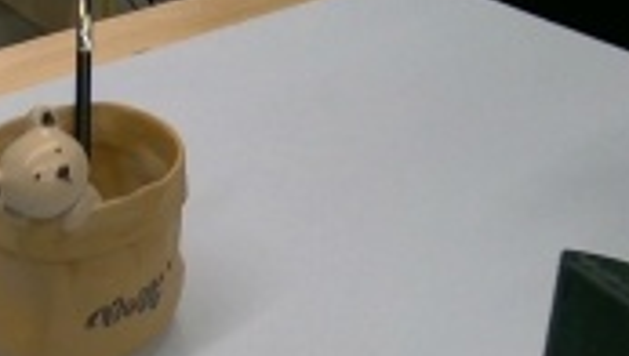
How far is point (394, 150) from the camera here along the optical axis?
448 mm

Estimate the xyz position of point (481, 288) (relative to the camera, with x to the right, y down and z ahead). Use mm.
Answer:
(70, 49, 360)

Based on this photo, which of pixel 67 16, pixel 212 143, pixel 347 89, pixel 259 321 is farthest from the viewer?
pixel 67 16

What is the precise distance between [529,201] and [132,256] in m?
0.233

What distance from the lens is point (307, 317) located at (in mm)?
327

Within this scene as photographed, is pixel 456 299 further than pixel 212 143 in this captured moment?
No

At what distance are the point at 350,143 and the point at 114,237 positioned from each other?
0.219 m

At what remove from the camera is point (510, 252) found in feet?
1.268

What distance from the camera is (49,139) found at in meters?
0.225

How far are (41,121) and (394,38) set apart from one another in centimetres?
37.8

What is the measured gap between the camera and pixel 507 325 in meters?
0.343

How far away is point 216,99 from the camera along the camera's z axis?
0.471 m

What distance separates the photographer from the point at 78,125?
28.7 centimetres

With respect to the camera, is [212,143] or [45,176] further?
[212,143]

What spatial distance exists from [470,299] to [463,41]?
274 millimetres

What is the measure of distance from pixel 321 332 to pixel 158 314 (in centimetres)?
7.1

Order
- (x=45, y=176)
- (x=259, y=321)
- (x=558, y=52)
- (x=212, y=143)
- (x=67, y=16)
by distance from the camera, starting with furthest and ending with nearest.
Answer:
1. (x=67, y=16)
2. (x=558, y=52)
3. (x=212, y=143)
4. (x=259, y=321)
5. (x=45, y=176)

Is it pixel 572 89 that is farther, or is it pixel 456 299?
pixel 572 89

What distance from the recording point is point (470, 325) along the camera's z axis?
33.9cm

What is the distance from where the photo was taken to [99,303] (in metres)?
0.257

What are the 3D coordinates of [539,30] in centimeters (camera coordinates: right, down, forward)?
(15.4, -10.2, 61.4)

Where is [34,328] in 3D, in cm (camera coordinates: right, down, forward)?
(-9.4, 5.1, 25.3)

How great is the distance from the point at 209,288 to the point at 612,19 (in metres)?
1.114
